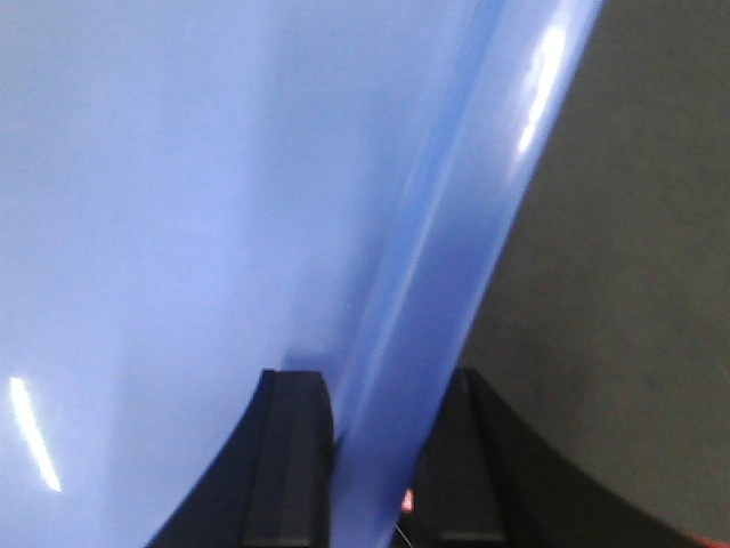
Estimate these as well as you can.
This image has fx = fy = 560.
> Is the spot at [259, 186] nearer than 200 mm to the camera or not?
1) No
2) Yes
2)
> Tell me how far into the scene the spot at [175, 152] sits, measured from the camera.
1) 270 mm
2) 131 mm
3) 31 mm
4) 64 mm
2)
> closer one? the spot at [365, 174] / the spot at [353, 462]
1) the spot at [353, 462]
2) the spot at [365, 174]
1)
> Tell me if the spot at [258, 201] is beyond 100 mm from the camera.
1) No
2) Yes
2)
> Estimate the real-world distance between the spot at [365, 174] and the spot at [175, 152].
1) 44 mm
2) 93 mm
1)
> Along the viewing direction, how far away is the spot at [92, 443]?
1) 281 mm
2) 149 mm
2)
